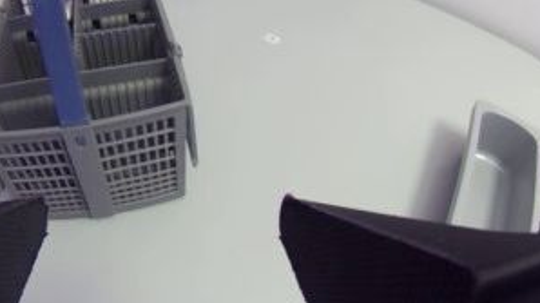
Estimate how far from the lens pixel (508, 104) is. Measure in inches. 19.5 in
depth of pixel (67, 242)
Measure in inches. 11.9 in
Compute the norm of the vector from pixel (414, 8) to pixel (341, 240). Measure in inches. 24.8 in
